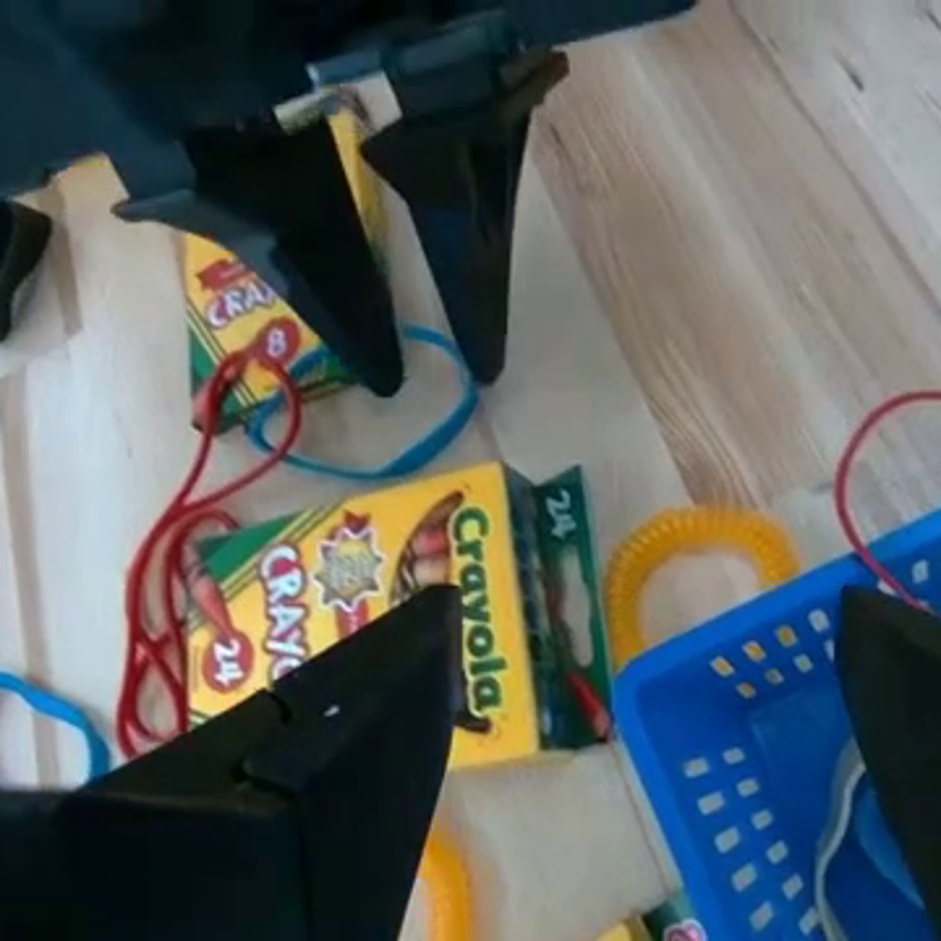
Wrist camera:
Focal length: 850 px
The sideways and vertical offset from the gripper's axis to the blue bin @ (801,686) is 4.3cm right and 5.8cm down.
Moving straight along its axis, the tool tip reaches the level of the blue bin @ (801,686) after 7.1cm.
